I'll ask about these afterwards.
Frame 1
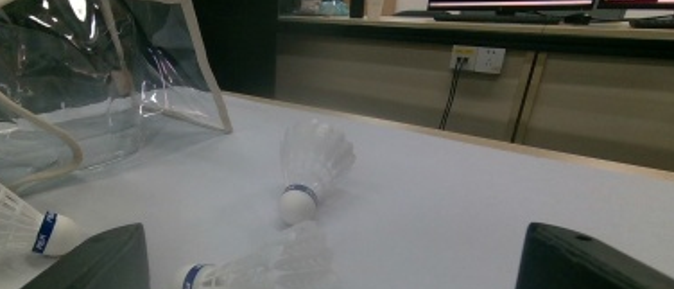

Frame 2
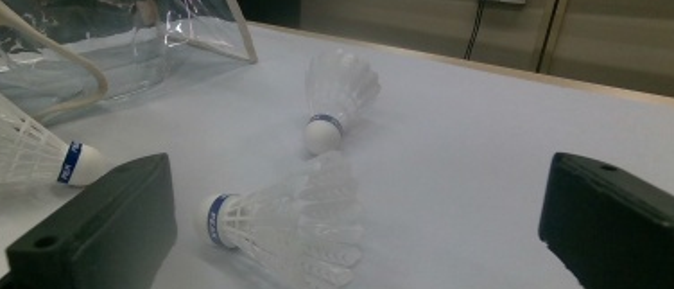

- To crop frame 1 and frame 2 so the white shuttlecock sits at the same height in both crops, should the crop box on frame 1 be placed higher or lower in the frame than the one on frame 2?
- lower
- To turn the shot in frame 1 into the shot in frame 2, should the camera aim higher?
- no
